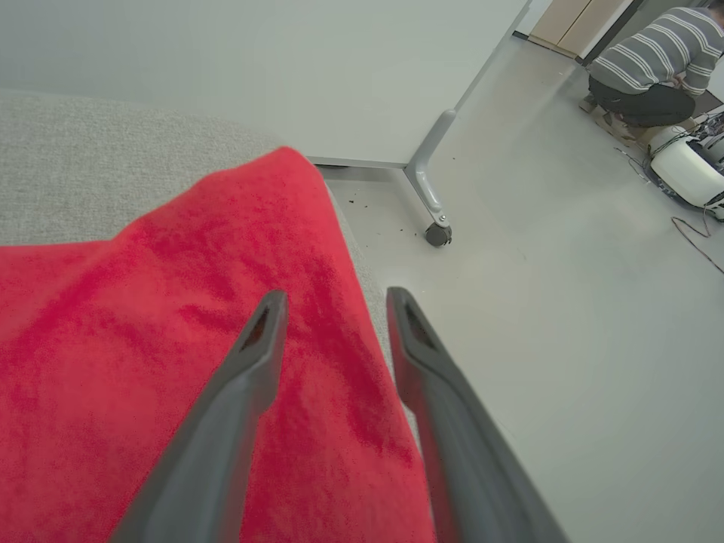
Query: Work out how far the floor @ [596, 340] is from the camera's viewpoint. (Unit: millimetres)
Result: Estimated at 1025 millimetres.
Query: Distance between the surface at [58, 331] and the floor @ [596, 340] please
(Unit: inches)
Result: About 45.8 inches.
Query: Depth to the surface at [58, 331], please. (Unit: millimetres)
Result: 125 millimetres or so.
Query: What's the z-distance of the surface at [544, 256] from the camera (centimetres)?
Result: I'd say 116.8 centimetres.
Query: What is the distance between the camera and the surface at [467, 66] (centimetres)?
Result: I'd estimate 74.5 centimetres.
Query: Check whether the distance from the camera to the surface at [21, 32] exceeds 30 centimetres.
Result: Yes
